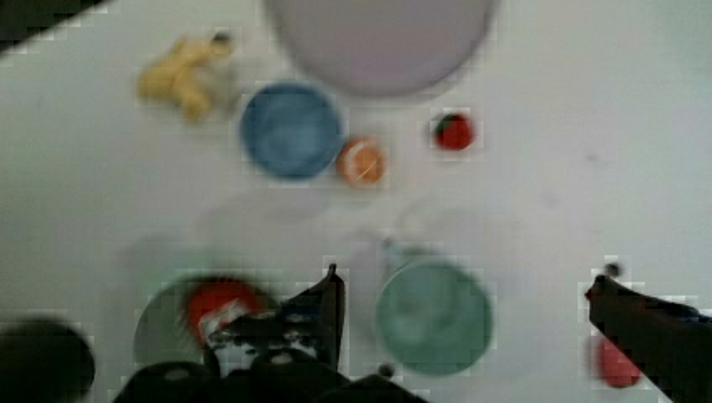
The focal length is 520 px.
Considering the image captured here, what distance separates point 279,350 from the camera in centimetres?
10.5

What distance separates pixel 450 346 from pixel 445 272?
76 millimetres

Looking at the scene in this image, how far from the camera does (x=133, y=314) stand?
55.5 cm

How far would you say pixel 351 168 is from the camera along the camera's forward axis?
1.817 ft

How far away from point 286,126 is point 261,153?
0.128 feet

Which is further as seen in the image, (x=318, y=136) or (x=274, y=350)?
(x=318, y=136)

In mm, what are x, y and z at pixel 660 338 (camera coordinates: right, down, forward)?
(76, 36, 133)

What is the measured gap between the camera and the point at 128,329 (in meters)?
0.554

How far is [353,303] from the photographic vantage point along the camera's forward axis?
0.559m

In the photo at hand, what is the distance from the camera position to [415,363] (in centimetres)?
53.6

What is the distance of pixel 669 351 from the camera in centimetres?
12.9

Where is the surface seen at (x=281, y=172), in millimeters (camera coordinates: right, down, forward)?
(-88, -25, 550)

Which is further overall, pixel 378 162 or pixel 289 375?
pixel 378 162

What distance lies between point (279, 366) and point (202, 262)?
48.7 cm

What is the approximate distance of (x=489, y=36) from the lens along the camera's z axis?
576mm

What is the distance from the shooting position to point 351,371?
1.827 ft

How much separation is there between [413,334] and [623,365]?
23.4 centimetres

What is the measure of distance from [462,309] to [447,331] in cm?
2.8

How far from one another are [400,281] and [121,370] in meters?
0.311

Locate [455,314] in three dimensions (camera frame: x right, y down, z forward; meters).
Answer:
(0.096, 0.125, 0.544)

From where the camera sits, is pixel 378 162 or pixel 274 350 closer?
pixel 274 350
